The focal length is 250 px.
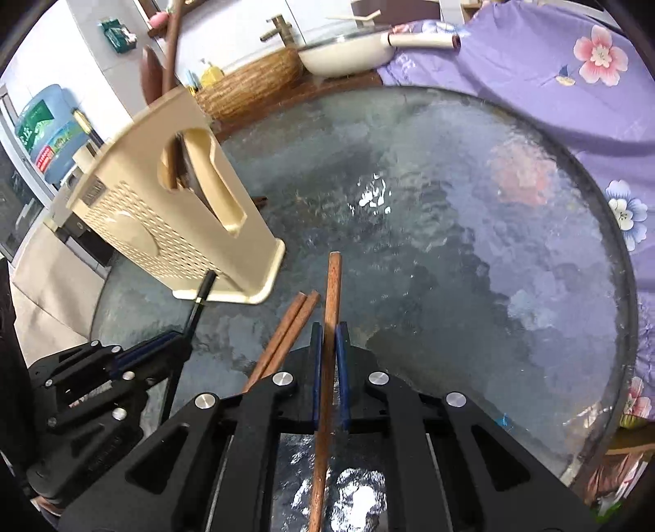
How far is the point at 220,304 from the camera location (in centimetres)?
20.8

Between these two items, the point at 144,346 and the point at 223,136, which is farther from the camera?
the point at 223,136

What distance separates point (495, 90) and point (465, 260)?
47.1 centimetres

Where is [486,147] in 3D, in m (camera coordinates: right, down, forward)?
(0.173, -0.126, 0.211)

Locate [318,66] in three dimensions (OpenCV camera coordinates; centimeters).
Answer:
(-2.4, -53.1, 52.2)

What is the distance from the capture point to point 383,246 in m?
0.184

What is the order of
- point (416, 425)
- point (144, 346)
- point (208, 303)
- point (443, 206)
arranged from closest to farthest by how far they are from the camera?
point (416, 425) → point (144, 346) → point (443, 206) → point (208, 303)

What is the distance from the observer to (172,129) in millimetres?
102

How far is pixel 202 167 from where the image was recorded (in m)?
0.130

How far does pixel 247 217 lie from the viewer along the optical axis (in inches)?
6.79

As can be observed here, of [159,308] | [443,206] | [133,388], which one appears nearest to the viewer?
[133,388]

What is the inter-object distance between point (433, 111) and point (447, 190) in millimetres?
193

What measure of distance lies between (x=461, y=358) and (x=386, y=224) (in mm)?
117

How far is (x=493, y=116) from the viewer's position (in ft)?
0.802

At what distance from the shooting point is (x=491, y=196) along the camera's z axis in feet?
0.573

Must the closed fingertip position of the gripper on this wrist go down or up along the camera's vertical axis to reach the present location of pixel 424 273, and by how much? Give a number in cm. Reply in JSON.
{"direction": "up", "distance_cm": 3.0}

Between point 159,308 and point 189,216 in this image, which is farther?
point 159,308

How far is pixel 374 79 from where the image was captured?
0.499 metres

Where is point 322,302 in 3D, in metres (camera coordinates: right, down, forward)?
(-0.003, 0.027, 0.174)

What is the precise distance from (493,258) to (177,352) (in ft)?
0.712

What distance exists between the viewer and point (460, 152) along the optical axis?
22.0 cm

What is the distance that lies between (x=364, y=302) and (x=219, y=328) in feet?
0.403

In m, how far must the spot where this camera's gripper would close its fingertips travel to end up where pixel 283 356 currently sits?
0.048

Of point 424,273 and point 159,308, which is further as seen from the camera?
point 159,308

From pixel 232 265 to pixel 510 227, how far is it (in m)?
0.205

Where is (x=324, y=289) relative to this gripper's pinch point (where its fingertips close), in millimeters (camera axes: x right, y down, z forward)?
(-3, -19, 50)

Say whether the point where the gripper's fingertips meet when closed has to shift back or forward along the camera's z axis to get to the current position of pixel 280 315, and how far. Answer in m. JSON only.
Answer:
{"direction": "forward", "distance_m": 0.050}
